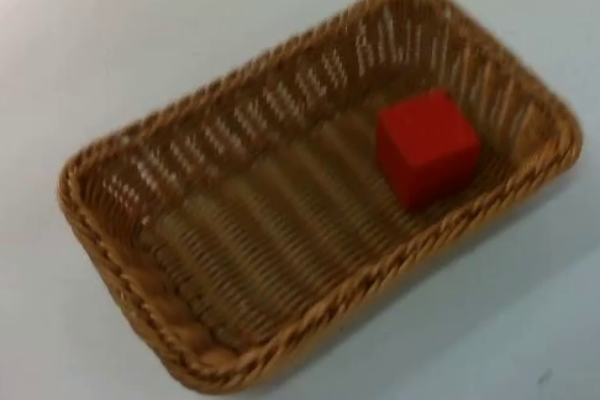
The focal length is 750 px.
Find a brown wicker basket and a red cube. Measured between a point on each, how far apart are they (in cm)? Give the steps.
Brown wicker basket: at (230, 80), depth ~ 50.0 cm
Red cube: at (427, 146), depth ~ 46.6 cm
Offset in the image plane ~ 13.7 cm
Depth offset = 50.0 - 46.6 = 3.4 cm
Straight-line distance = sqrt(offset in the image plane**2 + depth offset**2) = sqrt(13.7**2 + 3.4**2) = 14.1 cm
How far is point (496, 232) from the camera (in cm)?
51.3
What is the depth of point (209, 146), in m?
0.511
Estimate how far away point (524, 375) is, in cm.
46.0
